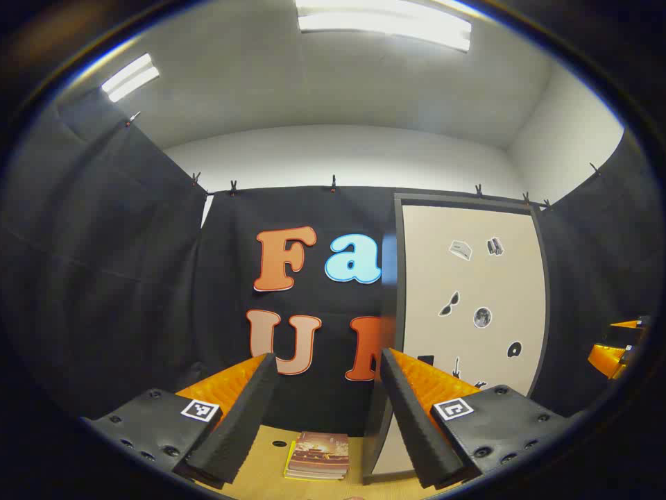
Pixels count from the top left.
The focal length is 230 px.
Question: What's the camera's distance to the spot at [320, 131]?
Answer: Roughly 214.8cm.

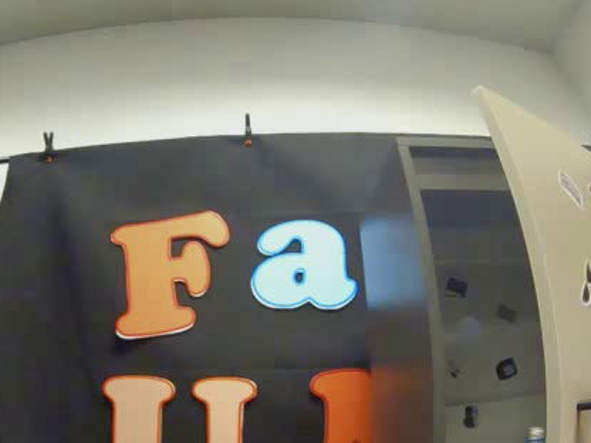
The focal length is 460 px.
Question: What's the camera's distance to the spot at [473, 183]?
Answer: Roughly 63.8cm.

